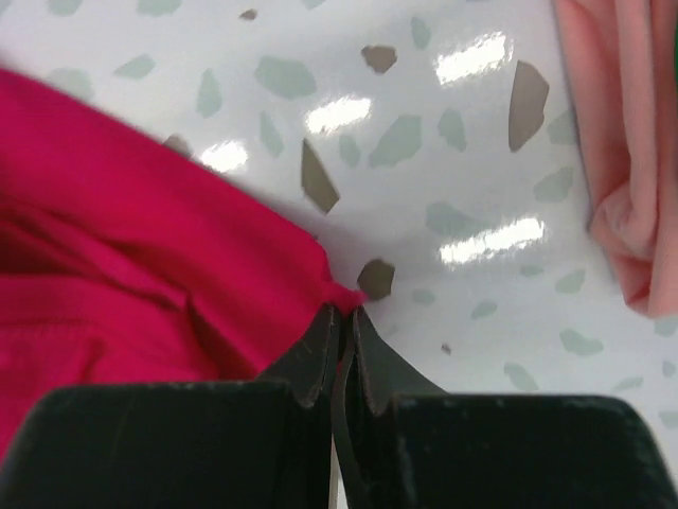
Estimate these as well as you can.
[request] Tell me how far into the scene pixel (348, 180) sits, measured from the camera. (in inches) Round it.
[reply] Roughly 6 in.
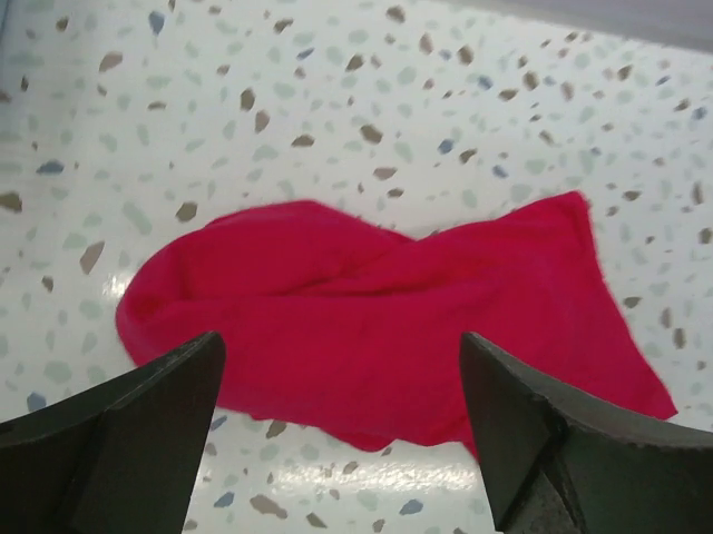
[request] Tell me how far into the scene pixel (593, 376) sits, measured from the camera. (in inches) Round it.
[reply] Roughly 16 in.
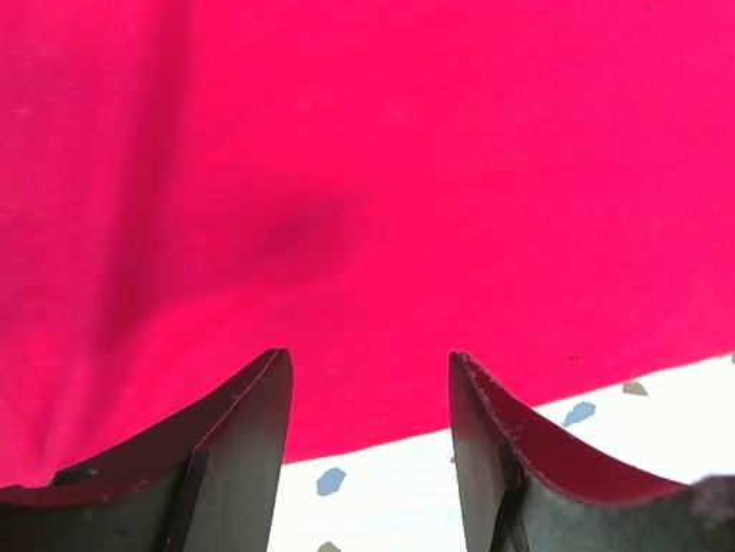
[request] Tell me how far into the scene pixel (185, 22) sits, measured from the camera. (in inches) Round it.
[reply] Roughly 7 in.
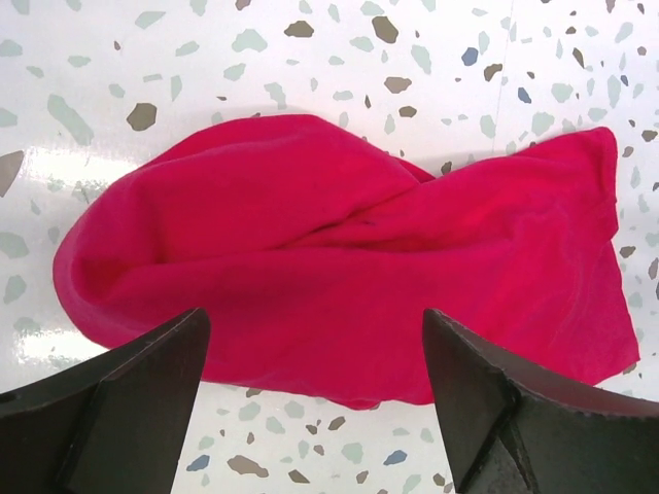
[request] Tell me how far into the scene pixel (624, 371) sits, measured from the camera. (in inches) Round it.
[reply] Roughly 15 in.
